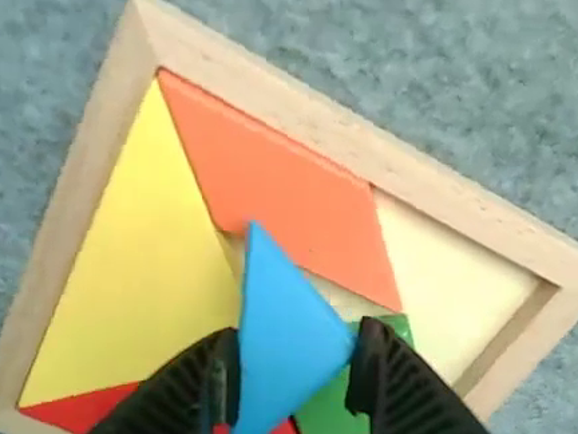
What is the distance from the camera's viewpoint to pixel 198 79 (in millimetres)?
123

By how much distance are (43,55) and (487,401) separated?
0.14 metres

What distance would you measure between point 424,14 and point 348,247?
0.171 feet

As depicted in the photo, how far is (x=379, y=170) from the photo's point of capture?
129 mm

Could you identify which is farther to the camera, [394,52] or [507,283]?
[507,283]

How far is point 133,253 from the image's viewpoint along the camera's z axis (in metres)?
0.14

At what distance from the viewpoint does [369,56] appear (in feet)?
0.42

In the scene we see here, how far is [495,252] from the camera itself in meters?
0.14

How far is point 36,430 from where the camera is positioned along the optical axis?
0.547ft

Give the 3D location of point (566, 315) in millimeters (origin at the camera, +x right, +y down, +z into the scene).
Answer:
(68, 24, 143)

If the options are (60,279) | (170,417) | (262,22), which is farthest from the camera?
(60,279)

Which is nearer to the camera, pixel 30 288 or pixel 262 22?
pixel 262 22

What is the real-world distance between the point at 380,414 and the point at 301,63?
0.239ft

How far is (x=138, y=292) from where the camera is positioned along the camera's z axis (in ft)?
0.48

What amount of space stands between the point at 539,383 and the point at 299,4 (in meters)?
0.12

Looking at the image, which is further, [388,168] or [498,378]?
[498,378]

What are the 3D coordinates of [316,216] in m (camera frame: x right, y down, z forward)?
(0.006, 0.000, 0.134)

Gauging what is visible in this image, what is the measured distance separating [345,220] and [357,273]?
0.01 metres

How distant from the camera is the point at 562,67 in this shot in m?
0.12

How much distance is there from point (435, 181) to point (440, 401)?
49mm

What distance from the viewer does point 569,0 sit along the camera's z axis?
0.12 m

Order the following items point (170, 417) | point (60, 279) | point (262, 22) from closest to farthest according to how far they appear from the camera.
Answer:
1. point (170, 417)
2. point (262, 22)
3. point (60, 279)

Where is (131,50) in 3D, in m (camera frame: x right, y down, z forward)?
(-0.031, -0.033, 0.122)
